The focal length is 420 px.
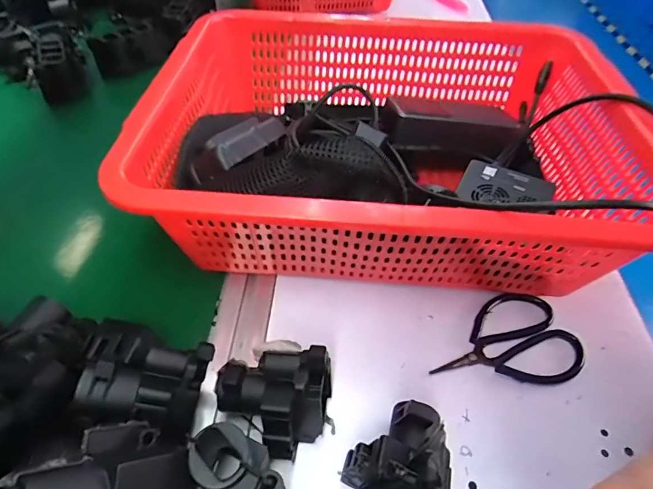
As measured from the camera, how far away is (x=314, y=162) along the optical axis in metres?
0.28

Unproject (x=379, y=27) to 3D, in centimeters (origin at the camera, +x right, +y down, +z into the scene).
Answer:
(5.2, -21.9, 43.3)

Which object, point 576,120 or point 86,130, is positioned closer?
point 576,120

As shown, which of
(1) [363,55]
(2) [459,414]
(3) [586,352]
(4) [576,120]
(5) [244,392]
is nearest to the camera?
(5) [244,392]

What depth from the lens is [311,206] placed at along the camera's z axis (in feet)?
0.83

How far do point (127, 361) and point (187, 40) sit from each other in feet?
0.97

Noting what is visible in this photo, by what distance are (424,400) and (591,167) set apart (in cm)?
23.5

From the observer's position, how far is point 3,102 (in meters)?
0.54

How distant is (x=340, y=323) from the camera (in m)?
0.33

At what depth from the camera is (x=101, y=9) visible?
709 mm

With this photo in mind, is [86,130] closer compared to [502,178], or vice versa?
[502,178]

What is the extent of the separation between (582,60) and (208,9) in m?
0.58

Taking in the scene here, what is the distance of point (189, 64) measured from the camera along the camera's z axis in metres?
0.38

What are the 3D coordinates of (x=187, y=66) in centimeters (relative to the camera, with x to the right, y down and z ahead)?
(-12.4, -15.9, 37.5)

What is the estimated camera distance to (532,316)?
0.35 metres

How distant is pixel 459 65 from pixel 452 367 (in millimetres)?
306

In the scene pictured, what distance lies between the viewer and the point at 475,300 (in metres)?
0.36

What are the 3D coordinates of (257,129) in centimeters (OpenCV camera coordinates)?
(-6.0, -9.8, 36.1)

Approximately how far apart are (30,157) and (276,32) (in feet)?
1.24

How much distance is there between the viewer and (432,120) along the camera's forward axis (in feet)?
1.31

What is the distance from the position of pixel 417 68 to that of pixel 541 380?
0.32 metres

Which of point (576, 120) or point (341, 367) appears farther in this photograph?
point (576, 120)

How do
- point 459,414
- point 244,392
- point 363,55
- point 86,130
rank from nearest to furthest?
point 244,392 < point 459,414 < point 363,55 < point 86,130
